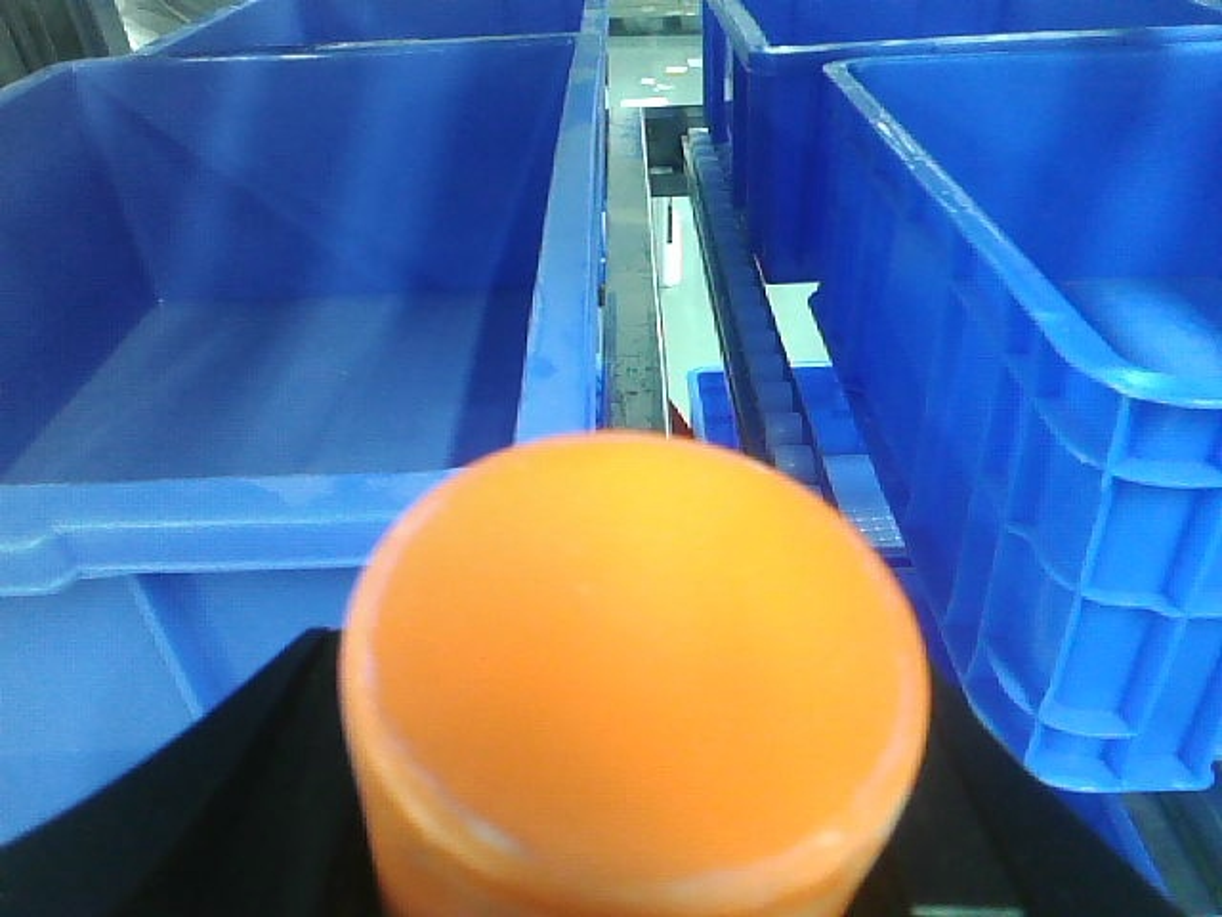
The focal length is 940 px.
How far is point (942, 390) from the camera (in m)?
0.38
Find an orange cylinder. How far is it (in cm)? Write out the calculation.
Location: (631, 650)
Opposite edges: (338, 673), (927, 673)
Apparent size = 927 − 338 = 589 px
Physical size ≈ 4.6 cm
Distance from the camera = focal length × physical size ÷ apparent size = 940 × 4.6 ÷ 589 = 7.3 cm
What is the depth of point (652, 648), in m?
0.07
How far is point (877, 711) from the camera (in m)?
0.07
